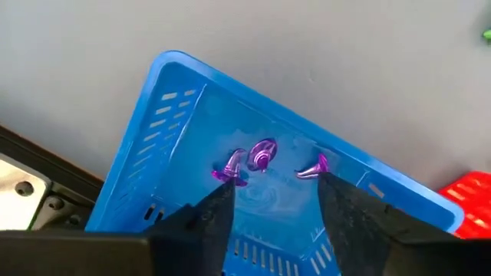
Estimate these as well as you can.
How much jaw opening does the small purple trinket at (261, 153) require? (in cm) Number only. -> 1.3
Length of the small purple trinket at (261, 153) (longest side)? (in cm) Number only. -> 2.5
